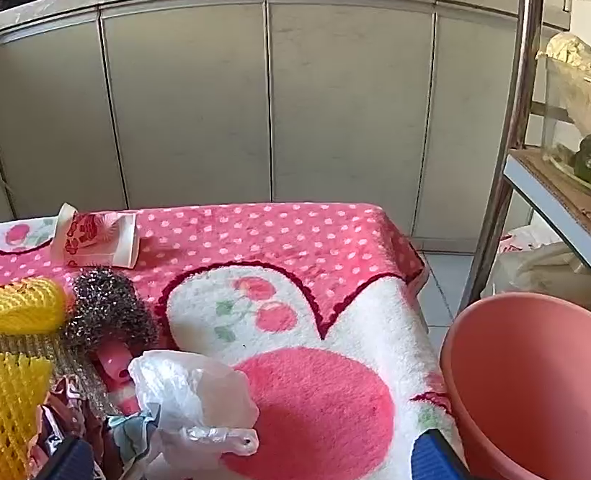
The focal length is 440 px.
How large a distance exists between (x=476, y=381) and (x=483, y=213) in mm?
910

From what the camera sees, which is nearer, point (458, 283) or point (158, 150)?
point (158, 150)

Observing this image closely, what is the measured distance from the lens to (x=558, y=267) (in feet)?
1.936

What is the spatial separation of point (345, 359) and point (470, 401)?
236 mm

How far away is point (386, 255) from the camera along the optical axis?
0.362 metres

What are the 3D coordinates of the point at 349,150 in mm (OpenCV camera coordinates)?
(140, -231, 1122)

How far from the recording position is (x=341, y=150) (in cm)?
112.1

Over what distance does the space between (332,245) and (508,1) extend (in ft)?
3.096

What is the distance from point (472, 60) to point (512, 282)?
656 mm

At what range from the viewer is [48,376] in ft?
0.698

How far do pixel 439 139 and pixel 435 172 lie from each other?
9.4cm

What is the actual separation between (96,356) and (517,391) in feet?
1.402

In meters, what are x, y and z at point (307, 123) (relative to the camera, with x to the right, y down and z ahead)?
(0.033, -0.292, 1.082)

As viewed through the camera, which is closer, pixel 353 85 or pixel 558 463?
pixel 558 463

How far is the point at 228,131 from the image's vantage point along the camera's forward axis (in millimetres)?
1086

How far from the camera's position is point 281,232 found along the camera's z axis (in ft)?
1.340

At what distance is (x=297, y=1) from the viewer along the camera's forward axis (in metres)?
0.926

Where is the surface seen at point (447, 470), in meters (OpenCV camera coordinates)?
(0.038, 0.053, 0.091)

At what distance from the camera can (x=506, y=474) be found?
23.7 cm

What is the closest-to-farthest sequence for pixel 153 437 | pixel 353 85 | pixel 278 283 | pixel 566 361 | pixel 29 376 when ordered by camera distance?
pixel 153 437, pixel 29 376, pixel 278 283, pixel 566 361, pixel 353 85

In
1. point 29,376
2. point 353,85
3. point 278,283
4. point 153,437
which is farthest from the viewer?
point 353,85

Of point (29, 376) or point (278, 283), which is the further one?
point (278, 283)

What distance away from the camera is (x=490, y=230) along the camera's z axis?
700 millimetres
